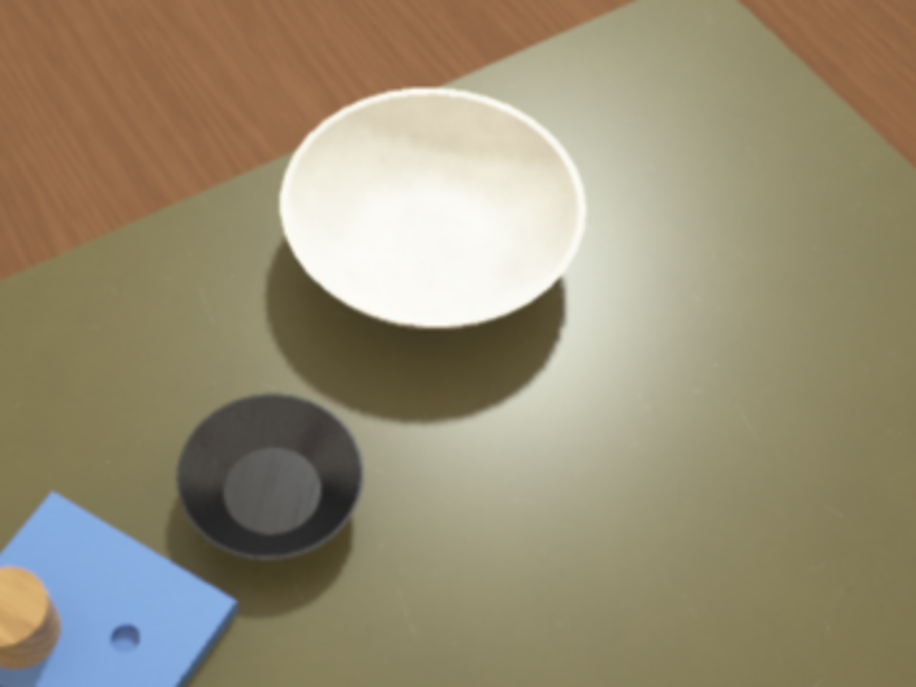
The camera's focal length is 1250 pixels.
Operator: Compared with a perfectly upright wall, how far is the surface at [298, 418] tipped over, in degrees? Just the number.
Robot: 48
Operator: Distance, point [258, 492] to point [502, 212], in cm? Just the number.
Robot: 20.0
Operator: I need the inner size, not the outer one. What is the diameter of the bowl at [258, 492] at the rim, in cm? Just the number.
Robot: 8.0
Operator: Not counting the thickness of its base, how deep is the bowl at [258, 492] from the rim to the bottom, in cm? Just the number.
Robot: 1.6
